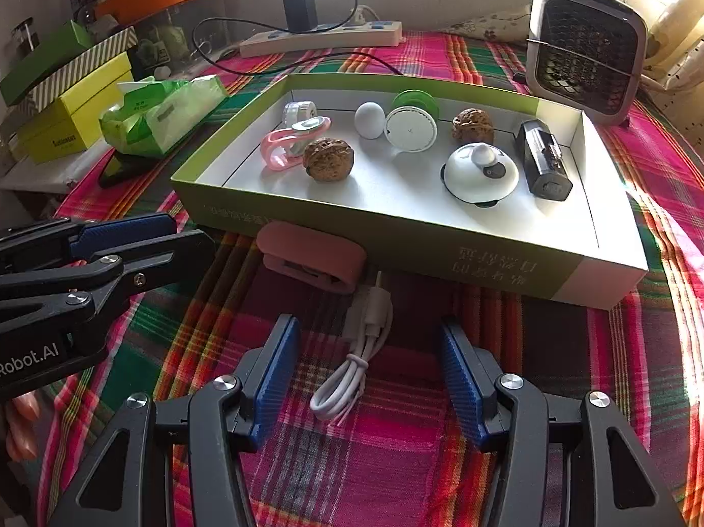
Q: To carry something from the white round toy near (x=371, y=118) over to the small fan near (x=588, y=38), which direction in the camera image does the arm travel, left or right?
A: Right
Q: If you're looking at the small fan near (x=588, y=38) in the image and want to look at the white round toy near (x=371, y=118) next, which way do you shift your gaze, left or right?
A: Left
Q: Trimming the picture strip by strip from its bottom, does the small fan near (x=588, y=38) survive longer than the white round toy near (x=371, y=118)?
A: Yes
